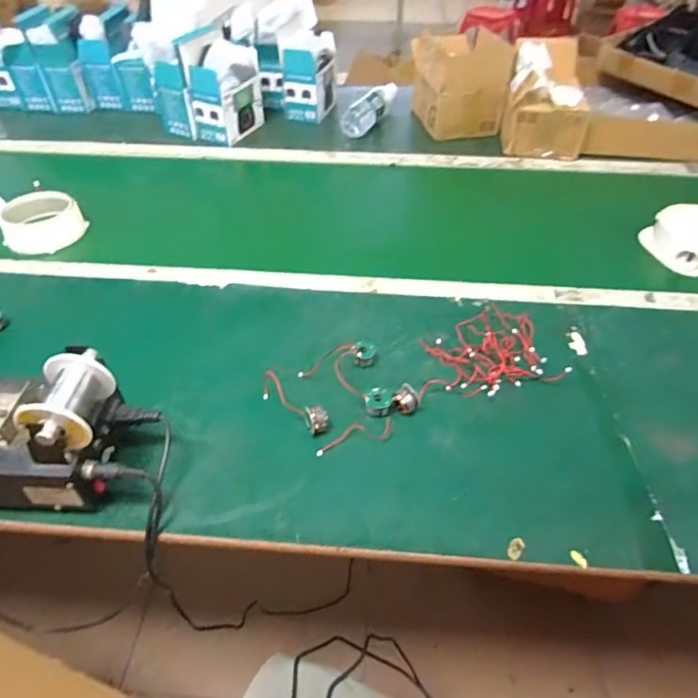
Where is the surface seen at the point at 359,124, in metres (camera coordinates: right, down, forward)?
(0.024, -0.518, 1.165)

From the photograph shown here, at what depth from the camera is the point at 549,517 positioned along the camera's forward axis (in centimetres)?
53.4

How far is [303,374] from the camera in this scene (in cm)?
64.9

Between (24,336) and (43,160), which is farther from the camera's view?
(43,160)

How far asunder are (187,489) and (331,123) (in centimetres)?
105.4

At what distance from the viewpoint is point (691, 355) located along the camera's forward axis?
0.71 metres

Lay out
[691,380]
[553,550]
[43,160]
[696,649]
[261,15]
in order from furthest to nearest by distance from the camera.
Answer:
[43,160], [261,15], [696,649], [691,380], [553,550]

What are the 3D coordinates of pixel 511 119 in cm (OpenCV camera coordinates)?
(34.3, -48.6, 106.8)

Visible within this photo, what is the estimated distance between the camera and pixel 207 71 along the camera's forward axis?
104.5cm

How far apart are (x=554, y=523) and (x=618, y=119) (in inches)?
40.22

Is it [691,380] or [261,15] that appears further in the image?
[261,15]

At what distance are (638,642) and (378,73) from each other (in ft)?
7.62

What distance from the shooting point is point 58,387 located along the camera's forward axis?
467 mm

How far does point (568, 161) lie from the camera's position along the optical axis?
110.0cm

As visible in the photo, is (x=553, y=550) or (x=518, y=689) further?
(x=518, y=689)

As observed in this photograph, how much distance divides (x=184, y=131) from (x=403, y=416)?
93.0 centimetres

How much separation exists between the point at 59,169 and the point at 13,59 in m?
0.26

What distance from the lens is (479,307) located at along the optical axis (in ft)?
2.48

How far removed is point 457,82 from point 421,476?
97.7 cm

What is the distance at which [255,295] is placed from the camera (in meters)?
0.75

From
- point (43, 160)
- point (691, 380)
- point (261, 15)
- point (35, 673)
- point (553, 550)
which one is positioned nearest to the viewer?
point (553, 550)

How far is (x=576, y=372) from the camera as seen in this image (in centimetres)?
66.5

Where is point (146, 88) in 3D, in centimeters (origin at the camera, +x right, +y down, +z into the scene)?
(-49.3, -63.5, 123.2)
